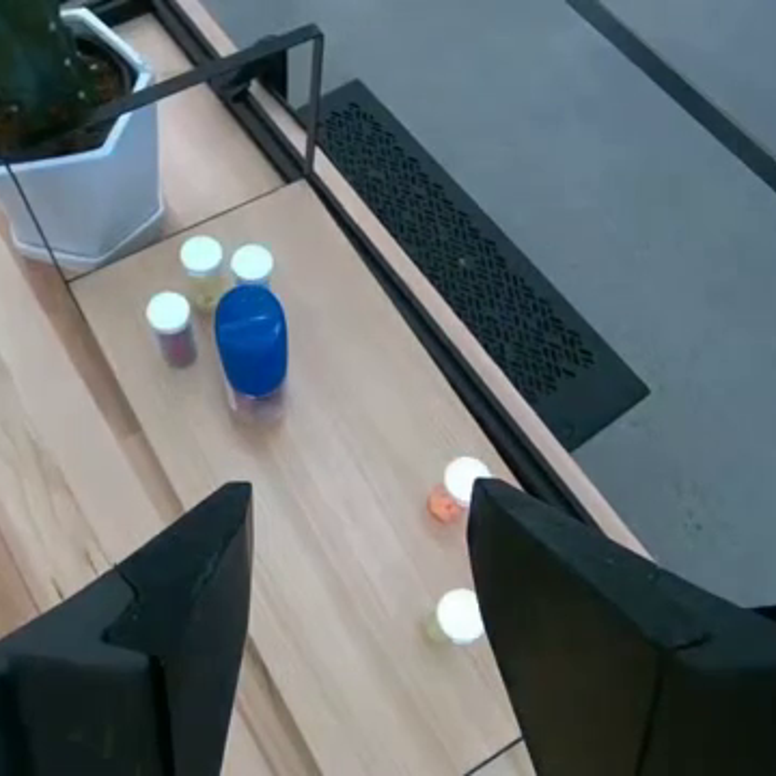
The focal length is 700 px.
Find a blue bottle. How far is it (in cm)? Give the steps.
Position in the image: (253, 330)
Endpoints: (220, 353), (285, 353)
Size in pixels = 285 - 220 = 65 px
Physical size: about 3.7 cm
Depth = focal length * physical size / size in pixels = 700 * 3.7 / 65 = 39.8 cm
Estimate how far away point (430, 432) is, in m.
0.466
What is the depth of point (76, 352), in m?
0.533
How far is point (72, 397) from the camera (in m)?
0.518
